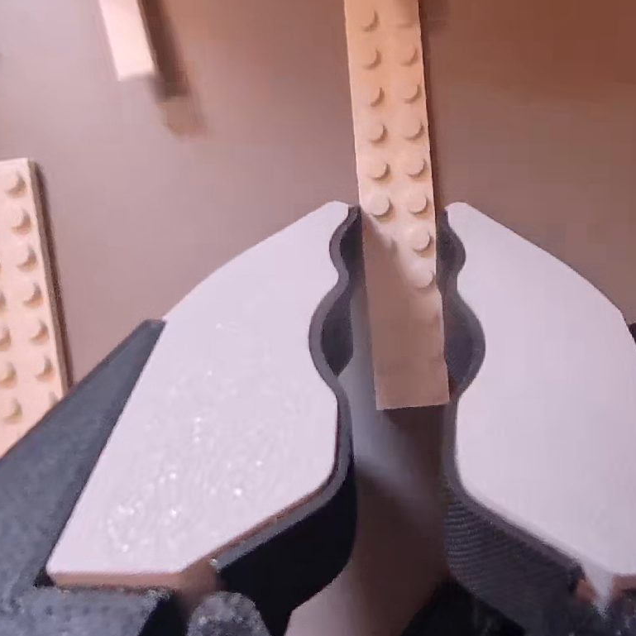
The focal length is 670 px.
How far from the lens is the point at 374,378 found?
0.15 m

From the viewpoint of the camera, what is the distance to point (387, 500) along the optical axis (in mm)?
152

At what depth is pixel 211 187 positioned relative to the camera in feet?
0.49

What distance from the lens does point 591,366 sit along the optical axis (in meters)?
0.08

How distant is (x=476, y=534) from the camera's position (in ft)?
0.24

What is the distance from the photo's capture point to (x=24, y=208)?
0.15 m

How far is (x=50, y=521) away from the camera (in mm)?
74

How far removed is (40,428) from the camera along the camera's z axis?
84 mm
